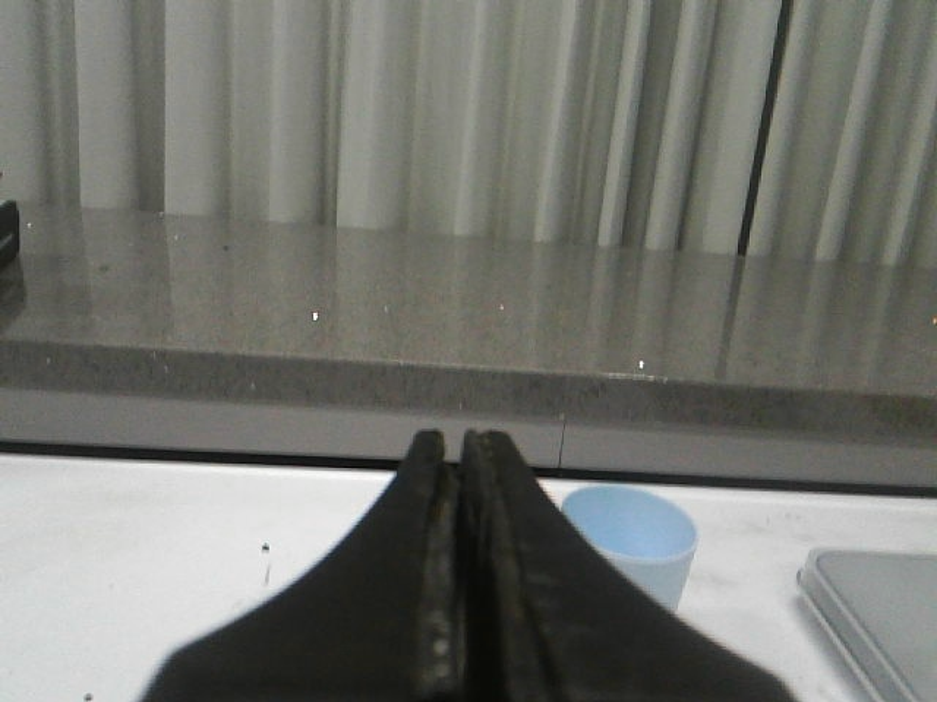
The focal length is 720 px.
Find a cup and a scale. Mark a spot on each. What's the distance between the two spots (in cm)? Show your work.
Cup: at (633, 541), depth ~ 42.9 cm
Scale: at (874, 600), depth ~ 41.8 cm
Gap in the image plane ~ 14.0 cm
Depth gap = 42.9 - 41.8 = 1.1 cm
Straight-line distance = sqrt(gap in the image plane**2 + depth gap**2) = sqrt(14.0**2 + 1.1**2) = 14.0 cm
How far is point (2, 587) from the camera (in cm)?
42.5
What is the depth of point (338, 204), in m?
1.170
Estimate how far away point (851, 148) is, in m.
1.160
